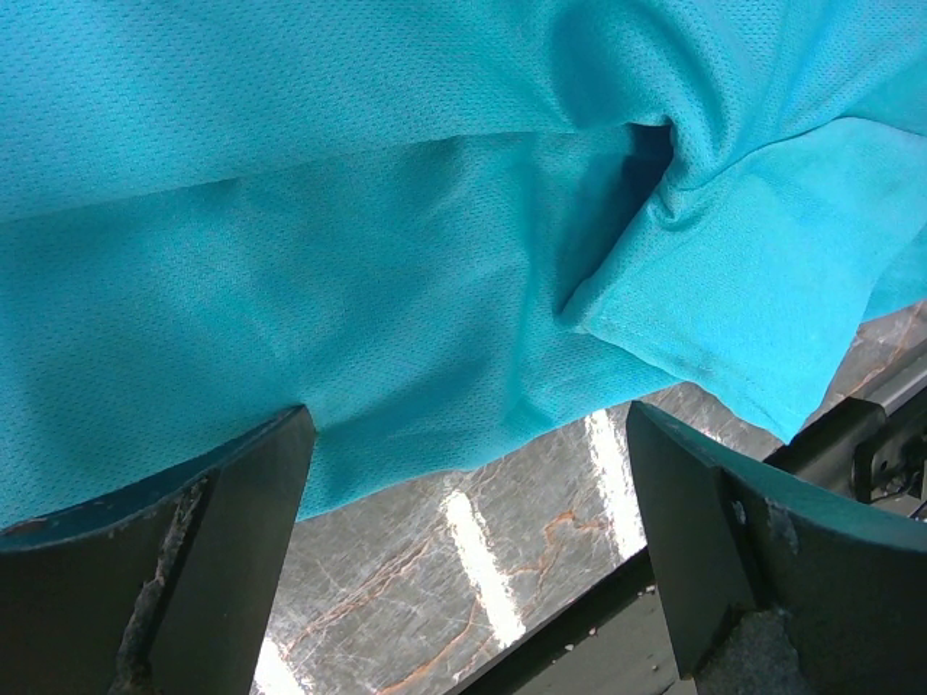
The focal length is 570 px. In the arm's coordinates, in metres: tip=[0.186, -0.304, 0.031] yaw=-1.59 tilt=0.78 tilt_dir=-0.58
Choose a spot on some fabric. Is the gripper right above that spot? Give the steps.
Fabric: pixel (458, 228)
Where the gripper would land: (445, 407)
Offset right in the picture ≈ 0.004 m
Offset up in the picture ≈ 0.049 m
Picture right, in the arm's axes = (cos(yaw), sin(yaw)) = (cos(-1.59), sin(-1.59)) = (-0.019, -1.000)
Picture up, in the arm's axes = (-sin(yaw), cos(yaw)) = (1.000, -0.019)
Move = offset right × picture right + offset up × picture up = 0.004 × (-0.019, -1.000) + 0.049 × (1.000, -0.019) = (0.049, -0.005) m
Target = tip + move = (0.186, -0.304) + (0.049, -0.005) = (0.235, -0.309) m
Length of the move = √(0.049² + (-0.005)²) = 0.049 m
Lined up (within 0.02 m)? 0.049 ≥ 0.02, so no
